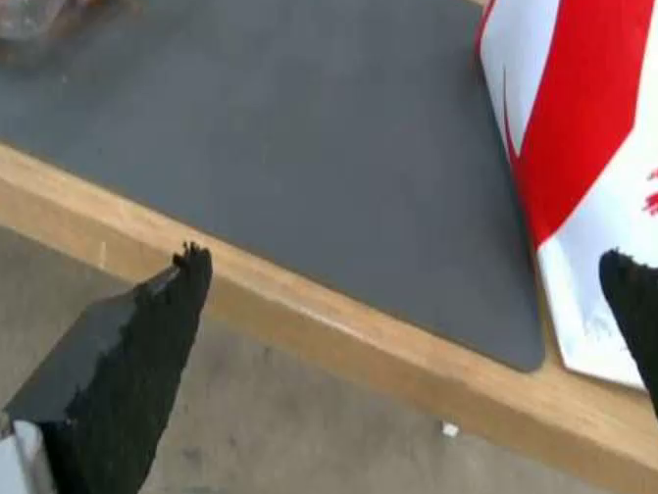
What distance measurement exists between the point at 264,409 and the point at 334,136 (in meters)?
0.87

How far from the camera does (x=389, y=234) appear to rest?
0.25 metres

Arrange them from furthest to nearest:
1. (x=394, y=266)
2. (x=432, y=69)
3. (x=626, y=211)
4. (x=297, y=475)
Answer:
(x=297, y=475)
(x=432, y=69)
(x=394, y=266)
(x=626, y=211)

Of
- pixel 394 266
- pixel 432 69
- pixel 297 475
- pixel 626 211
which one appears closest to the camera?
pixel 626 211

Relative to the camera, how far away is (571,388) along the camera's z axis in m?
0.22

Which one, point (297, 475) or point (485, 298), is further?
point (297, 475)

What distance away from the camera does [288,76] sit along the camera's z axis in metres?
0.31

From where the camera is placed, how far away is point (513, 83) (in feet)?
0.88

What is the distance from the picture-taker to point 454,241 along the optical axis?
0.26 meters

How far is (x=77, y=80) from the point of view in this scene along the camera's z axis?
0.25 m

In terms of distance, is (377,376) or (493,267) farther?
(493,267)

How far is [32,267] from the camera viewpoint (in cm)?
116.0

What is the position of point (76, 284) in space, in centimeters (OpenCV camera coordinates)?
(-58.6, 6.7, 116.5)

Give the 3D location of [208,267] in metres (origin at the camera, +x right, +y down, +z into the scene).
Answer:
(-0.030, 0.004, 0.125)

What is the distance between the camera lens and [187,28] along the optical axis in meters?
0.31

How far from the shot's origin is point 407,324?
21.5 cm

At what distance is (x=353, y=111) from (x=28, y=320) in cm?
103.0

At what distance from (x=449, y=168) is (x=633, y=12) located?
0.14 m

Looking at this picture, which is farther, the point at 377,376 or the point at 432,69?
the point at 432,69

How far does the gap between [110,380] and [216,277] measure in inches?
4.81

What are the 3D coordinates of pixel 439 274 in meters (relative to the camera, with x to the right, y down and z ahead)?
(0.057, 0.011, 0.240)

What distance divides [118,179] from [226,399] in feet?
2.97

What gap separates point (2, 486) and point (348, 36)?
34.5cm
